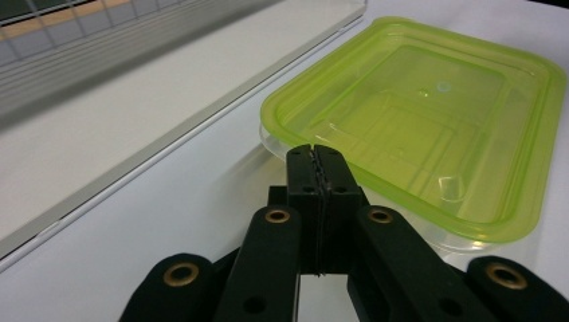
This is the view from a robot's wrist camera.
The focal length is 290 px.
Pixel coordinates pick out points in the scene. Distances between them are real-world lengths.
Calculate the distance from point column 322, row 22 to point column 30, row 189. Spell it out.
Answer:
twenty-six centimetres
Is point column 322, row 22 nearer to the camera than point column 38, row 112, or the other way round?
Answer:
point column 38, row 112
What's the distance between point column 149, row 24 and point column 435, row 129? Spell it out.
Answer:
twenty-six centimetres
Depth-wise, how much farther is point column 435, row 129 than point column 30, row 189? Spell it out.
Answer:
five centimetres
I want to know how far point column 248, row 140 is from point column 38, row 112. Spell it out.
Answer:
thirteen centimetres
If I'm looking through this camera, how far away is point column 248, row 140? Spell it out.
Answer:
nineteen centimetres
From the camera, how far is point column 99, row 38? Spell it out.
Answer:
twenty-five centimetres
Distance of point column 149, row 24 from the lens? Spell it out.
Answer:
twenty-seven centimetres
